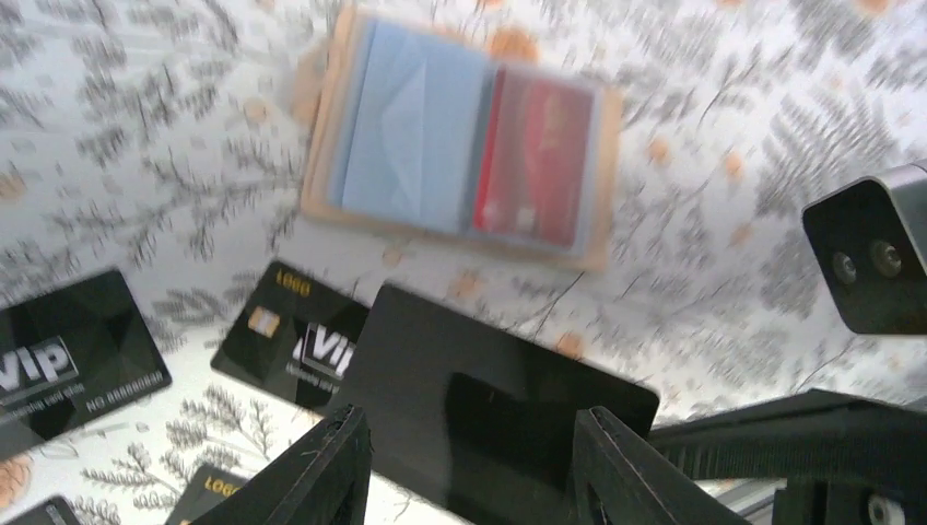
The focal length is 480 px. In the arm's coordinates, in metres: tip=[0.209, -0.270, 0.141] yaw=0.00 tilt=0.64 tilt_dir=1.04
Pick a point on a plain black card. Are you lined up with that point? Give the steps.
Plain black card: at (492, 406)
Where the gripper would land if lowered straight down: (435, 406)
Gap right in the picture: about 0.015 m
Gap up in the picture: about -0.001 m
Picture right, in the arm's axes = (cos(yaw), sin(yaw)) = (cos(0.00), sin(0.00)) = (1.000, 0.000)
Picture up, in the arm's axes = (-sin(yaw), cos(yaw)) = (0.000, 1.000)
Move = gap right * picture right + gap up * picture up = 0.015 * (1.000, 0.000) + (-0.001) * (0.000, 1.000) = (0.015, -0.001) m
New position = tip + move = (0.209, -0.270) + (0.015, -0.001) = (0.224, -0.271) m
Length of the move = sqrt(0.015^2 + (-0.001)^2) = 0.015 m
Lined up (within 0.02 m)? 0.015 < 0.02, so yes
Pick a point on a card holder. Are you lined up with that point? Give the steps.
Card holder: at (459, 143)
Where the gripper would land if lowered straight down: (435, 406)
Gap right in the picture: about 0.039 m
Gap up in the picture: about 0.107 m
Picture right, in the arm's axes = (cos(yaw), sin(yaw)) = (cos(0.00), sin(0.00)) = (1.000, 0.000)
Picture up, in the arm's axes = (-sin(yaw), cos(yaw)) = (0.000, 1.000)
Move = gap right * picture right + gap up * picture up = 0.039 * (1.000, 0.000) + 0.107 * (0.000, 1.000) = (0.039, 0.107) m
New position = tip + move = (0.209, -0.270) + (0.039, 0.107) = (0.248, -0.163) m
Length of the move = sqrt(0.039^2 + 0.107^2) = 0.114 m
Lined up (within 0.02 m)? 0.114 >= 0.02, so no
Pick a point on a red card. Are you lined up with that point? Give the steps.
Red card: at (538, 159)
Where the gripper would land if lowered straight down: (435, 406)
Gap right in the picture: about 0.081 m
Gap up in the picture: about 0.103 m
Picture right, in the arm's axes = (cos(yaw), sin(yaw)) = (cos(0.00), sin(0.00)) = (1.000, 0.000)
Picture up, in the arm's axes = (-sin(yaw), cos(yaw)) = (0.000, 1.000)
Move = gap right * picture right + gap up * picture up = 0.081 * (1.000, 0.000) + 0.103 * (0.000, 1.000) = (0.081, 0.103) m
New position = tip + move = (0.209, -0.270) + (0.081, 0.103) = (0.290, -0.167) m
Length of the move = sqrt(0.081^2 + 0.103^2) = 0.131 m
Lined up (within 0.02 m)? 0.131 >= 0.02, so no
